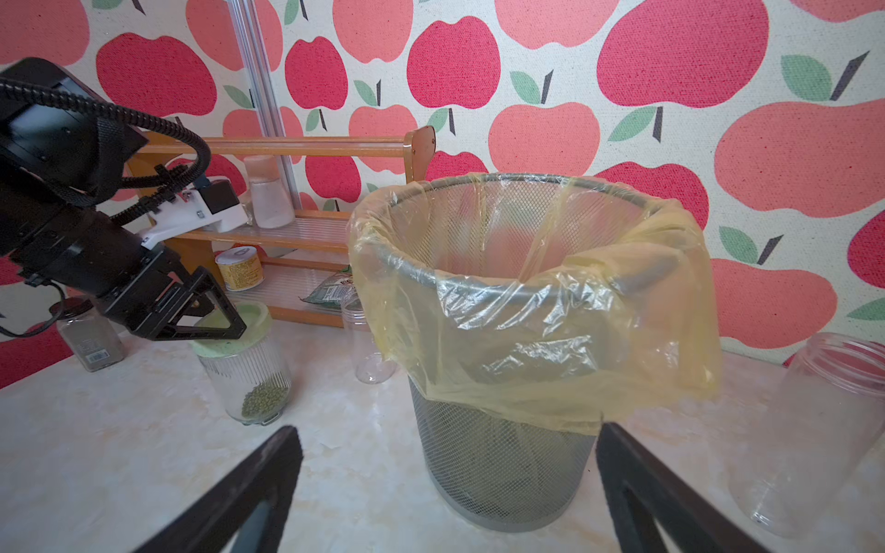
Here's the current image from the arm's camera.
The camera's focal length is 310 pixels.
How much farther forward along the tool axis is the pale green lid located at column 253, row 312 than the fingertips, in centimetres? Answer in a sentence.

The forward offset of the pale green lid located at column 253, row 312 from the gripper's fingertips along the approach axis is 24.6 centimetres.

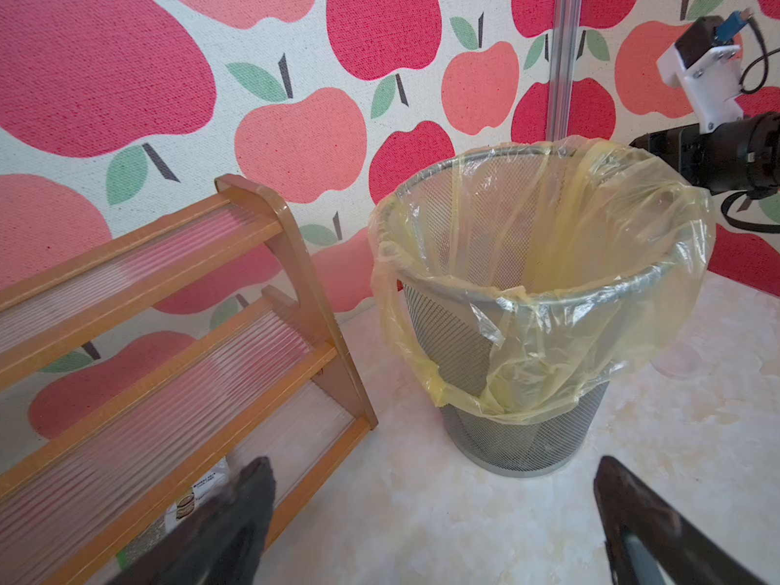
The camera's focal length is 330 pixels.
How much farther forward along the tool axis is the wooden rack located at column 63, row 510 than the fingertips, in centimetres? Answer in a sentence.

The forward offset of the wooden rack located at column 63, row 510 from the gripper's fingertips along the approach axis is 8.7 centimetres.

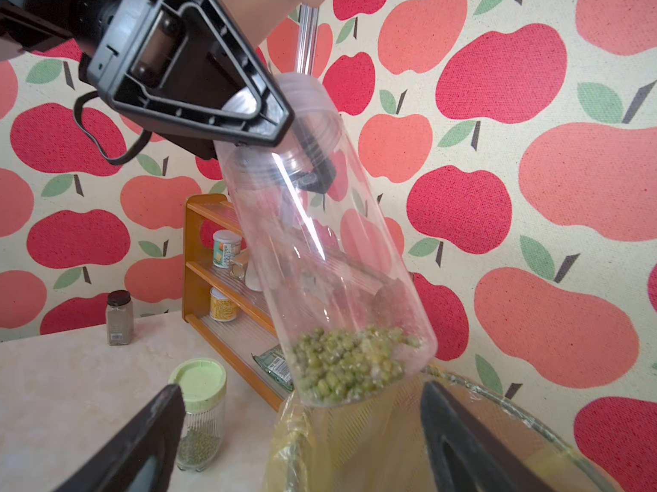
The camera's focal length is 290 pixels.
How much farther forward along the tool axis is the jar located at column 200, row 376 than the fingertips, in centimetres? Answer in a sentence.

The forward offset of the jar located at column 200, row 376 from the gripper's fingertips along the approach axis is 22.9 centimetres.

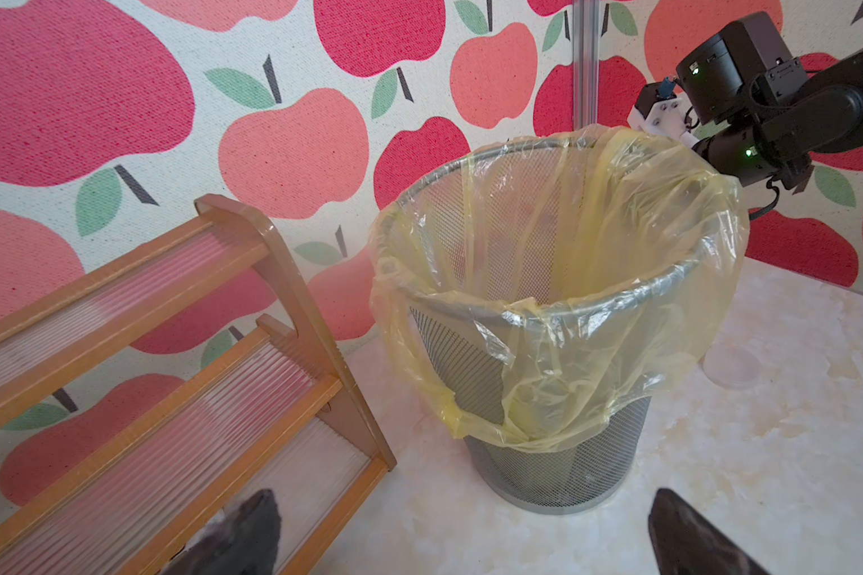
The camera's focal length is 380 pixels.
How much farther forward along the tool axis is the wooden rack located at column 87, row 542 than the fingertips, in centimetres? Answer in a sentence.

The forward offset of the wooden rack located at column 87, row 542 from the gripper's fingertips along the approach axis is 10.3 centimetres.

